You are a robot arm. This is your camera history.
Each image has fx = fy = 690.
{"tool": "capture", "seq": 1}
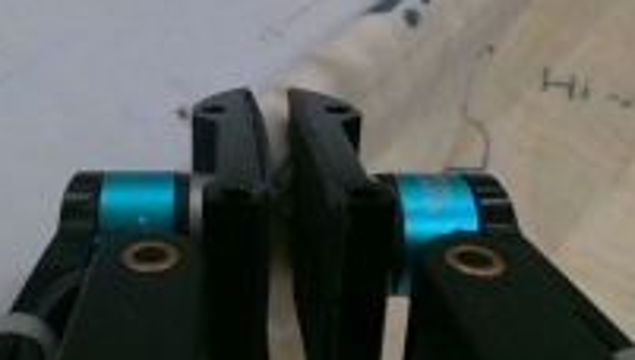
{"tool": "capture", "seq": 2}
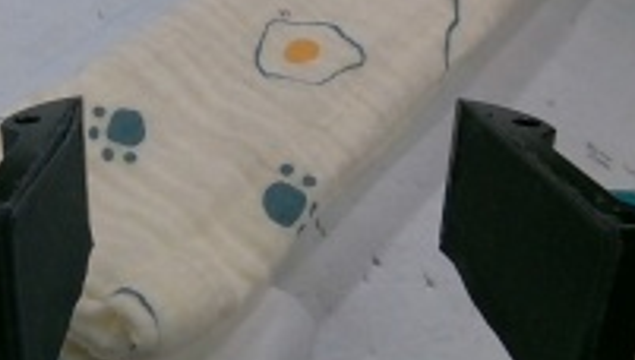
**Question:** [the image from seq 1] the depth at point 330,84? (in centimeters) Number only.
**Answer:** 12.8

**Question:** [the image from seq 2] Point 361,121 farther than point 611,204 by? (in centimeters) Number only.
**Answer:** 10.0

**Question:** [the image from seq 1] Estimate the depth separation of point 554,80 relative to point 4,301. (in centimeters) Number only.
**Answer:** 8.0

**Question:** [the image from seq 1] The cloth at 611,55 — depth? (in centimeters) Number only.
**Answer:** 23.3

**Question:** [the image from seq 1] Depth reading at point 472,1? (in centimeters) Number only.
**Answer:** 16.6

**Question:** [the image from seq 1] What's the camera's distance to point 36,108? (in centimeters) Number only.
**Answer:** 16.7

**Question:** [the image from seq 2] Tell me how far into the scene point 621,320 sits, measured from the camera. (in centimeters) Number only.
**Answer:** 7.8

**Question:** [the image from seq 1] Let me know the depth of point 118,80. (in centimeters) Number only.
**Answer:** 17.9

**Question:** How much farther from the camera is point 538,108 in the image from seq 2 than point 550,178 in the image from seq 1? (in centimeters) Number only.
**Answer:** 3.0

